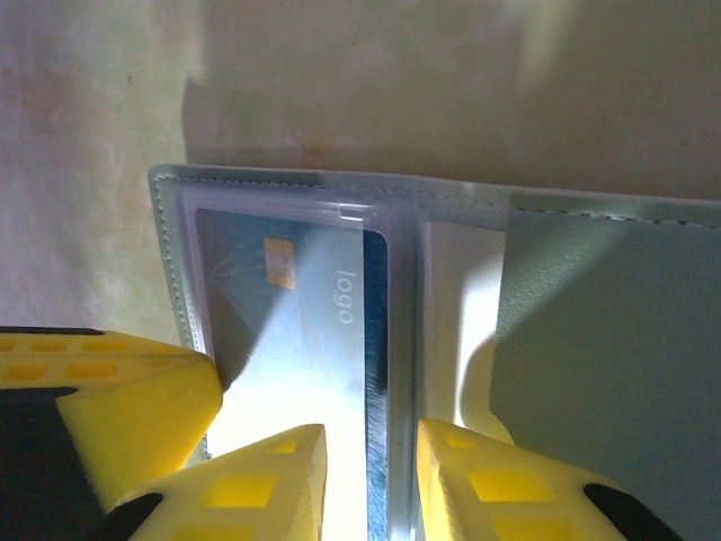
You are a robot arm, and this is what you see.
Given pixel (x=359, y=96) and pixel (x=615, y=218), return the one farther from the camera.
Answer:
Pixel (x=359, y=96) lies farther out.
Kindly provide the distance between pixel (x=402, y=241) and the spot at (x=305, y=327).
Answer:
Best guess: 3.0 cm.
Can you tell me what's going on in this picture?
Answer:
Yellow and black gripper fingers are reaching over an open grey-green stitched holder with a chip card in its clear pocket, all lying on a mottled pale surface.
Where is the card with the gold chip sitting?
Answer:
It is in the clear plastic pocket on the left side of the open holder.
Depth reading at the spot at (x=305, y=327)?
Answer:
Depth: 9.7 cm.
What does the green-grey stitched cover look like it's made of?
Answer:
It looks like leather or imitation leather with a slightly grained surface.
